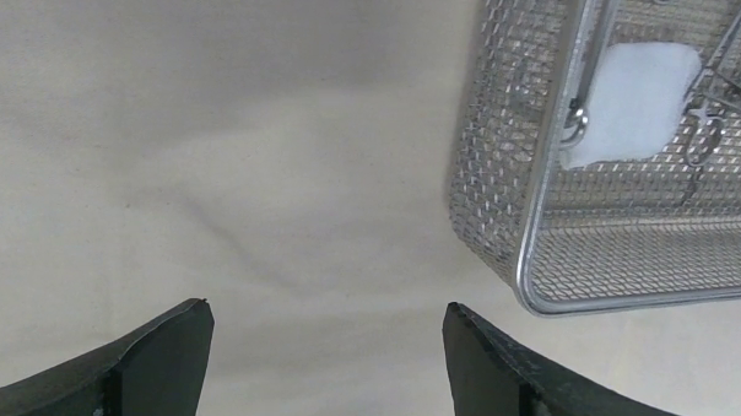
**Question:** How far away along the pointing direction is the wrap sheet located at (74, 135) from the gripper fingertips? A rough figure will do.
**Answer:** 7 cm

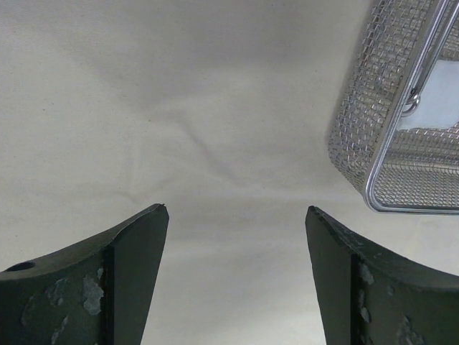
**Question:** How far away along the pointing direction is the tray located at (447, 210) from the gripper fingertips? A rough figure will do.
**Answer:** 5 cm

